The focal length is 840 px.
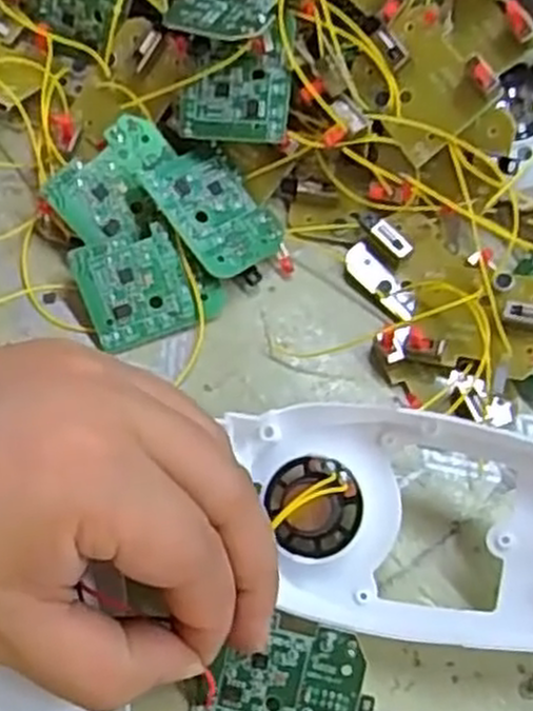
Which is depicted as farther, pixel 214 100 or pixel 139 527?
pixel 214 100

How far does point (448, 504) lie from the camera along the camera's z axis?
0.815 feet

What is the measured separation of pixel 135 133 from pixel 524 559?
17.9 cm

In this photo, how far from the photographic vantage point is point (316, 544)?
230mm

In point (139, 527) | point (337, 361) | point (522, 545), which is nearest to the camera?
point (139, 527)

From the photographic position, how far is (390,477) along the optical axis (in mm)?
234

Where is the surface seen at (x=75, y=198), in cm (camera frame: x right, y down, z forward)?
(-6.1, -4.9, 27.6)

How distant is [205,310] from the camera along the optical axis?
0.900 feet

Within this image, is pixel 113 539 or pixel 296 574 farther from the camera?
pixel 296 574

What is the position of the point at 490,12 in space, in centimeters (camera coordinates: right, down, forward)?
(7.3, -11.0, 28.9)

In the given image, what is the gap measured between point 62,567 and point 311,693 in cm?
8.1

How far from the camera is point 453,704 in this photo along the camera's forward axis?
219 mm

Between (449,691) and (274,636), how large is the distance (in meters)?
0.052

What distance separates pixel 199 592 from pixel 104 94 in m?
0.187

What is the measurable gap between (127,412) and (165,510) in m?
0.022

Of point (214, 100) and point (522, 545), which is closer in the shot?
point (522, 545)

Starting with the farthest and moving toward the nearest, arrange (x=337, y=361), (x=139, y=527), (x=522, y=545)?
(x=337, y=361)
(x=522, y=545)
(x=139, y=527)

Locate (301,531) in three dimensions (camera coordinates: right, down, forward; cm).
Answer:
(1.0, 4.8, 22.7)

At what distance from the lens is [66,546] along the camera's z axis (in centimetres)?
16.7

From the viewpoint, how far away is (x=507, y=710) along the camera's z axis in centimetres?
21.8

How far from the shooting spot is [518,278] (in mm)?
266

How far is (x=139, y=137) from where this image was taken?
284 mm

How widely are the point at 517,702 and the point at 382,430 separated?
8.3 cm
